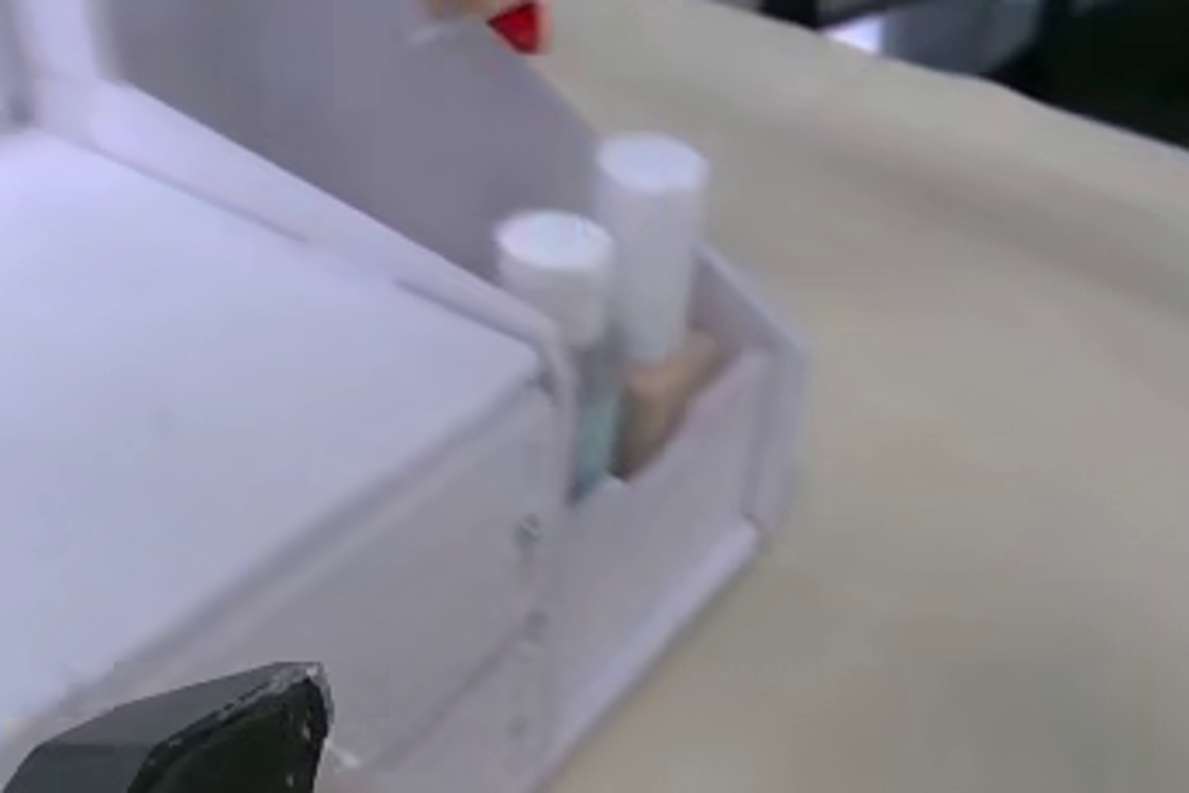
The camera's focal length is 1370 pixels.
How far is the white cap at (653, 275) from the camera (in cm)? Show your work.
Actual span ≈ 5.2 cm
Edges: (653, 136), (653, 360)
Span in pixels = 360 − 136 = 224 px
Depth = focal length × actual span ÷ span in pixels = 1370 × 5.2 ÷ 224 = 31.8 cm
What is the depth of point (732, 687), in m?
0.356
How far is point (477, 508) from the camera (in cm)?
22.2
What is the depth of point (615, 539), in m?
0.297
